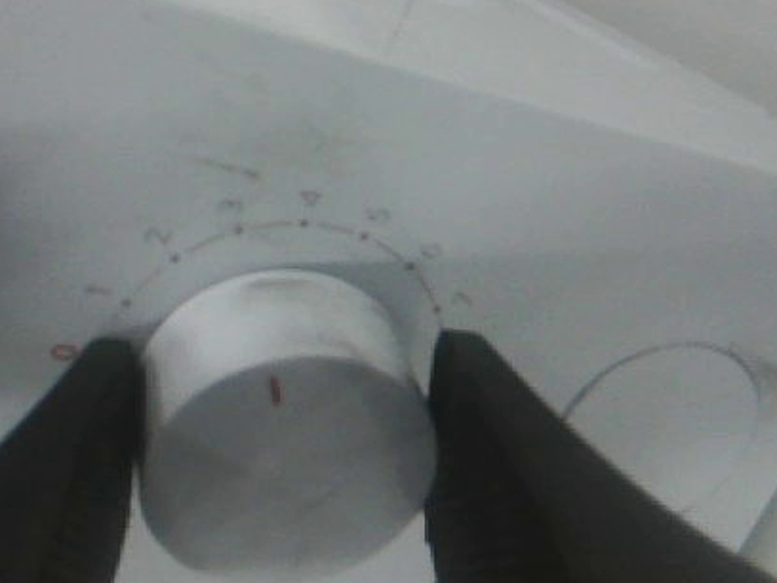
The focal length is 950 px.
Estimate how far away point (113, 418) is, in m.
0.103
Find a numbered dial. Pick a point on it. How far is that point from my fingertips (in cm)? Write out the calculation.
Where the fingertips would meet: at (273, 414), depth ≈ 12.0 cm
Numbered dial: at (280, 439), depth ≈ 10.1 cm
Ahead = object depth − fingertip depth = 10.1 − 12.0 = -1.9 cm
Right of the fingertips ≈ 0.1 cm
Down from the fingertips ≈ -0.2 cm
Total distance = √(ahead² + right² + down²) = √((-1.9)² + 0.1² + (-0.2)²) = 1.9 cm
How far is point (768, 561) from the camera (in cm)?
17.8
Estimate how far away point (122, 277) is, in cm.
11.5
